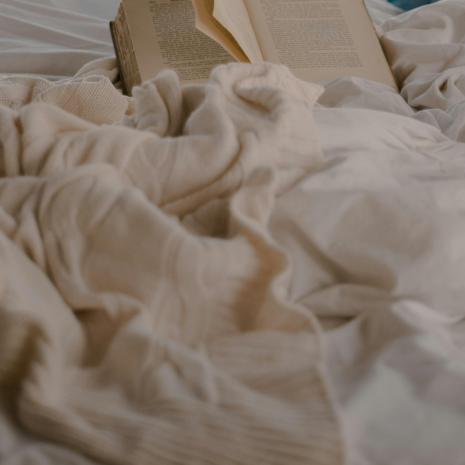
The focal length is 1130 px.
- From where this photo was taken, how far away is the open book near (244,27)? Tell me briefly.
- Depth: 40.6 in.
